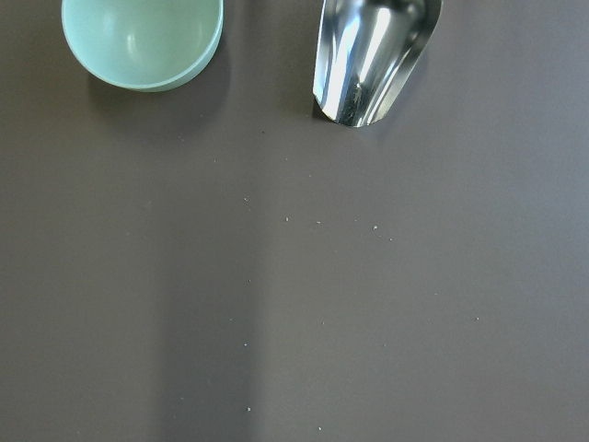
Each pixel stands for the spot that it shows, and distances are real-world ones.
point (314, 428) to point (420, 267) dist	0.177 m
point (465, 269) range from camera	0.388 m
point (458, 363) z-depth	0.387 m
